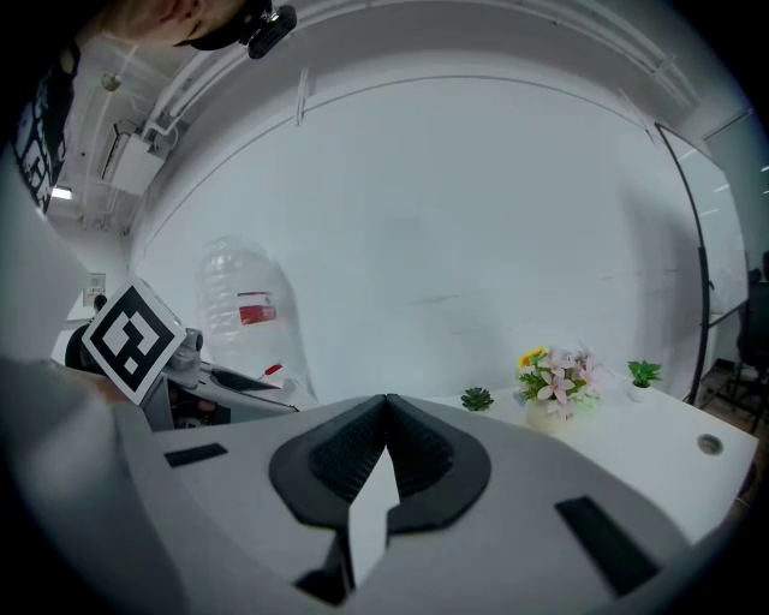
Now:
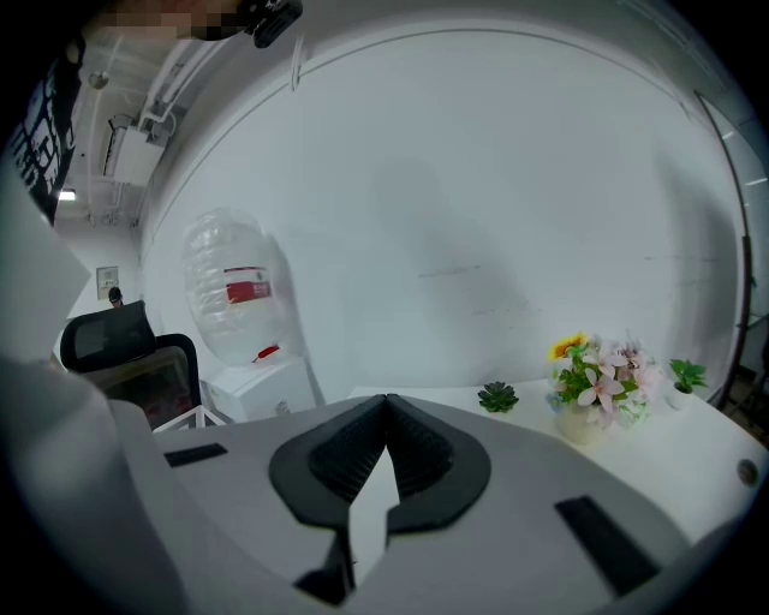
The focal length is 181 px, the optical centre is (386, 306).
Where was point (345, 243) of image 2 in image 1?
[346, 273]
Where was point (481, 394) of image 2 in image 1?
[463, 398]
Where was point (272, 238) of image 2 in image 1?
[277, 264]
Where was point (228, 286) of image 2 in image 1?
[241, 309]
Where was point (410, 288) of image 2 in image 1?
[401, 313]
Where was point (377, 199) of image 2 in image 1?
[374, 238]
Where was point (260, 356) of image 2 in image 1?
[266, 373]
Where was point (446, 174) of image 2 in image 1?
[431, 218]
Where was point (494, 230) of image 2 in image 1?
[469, 264]
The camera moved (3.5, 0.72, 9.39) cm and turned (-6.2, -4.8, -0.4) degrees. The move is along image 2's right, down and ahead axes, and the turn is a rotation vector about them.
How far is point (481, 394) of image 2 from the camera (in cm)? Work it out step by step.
Match in image 1: (463, 398)
Lens distortion: too large to triangulate
Estimated depth ≈ 30.7 cm
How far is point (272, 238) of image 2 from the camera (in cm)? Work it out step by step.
Match in image 1: (277, 264)
Lens distortion: too large to triangulate
Estimated depth ≈ 59.6 cm
